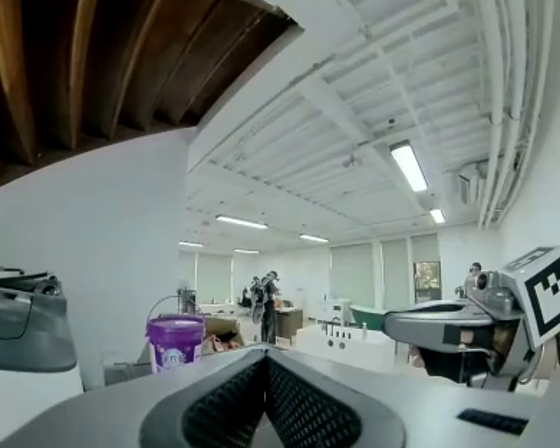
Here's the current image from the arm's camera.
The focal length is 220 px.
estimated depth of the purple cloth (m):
not in this picture
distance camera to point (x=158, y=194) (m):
1.58
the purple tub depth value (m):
0.46
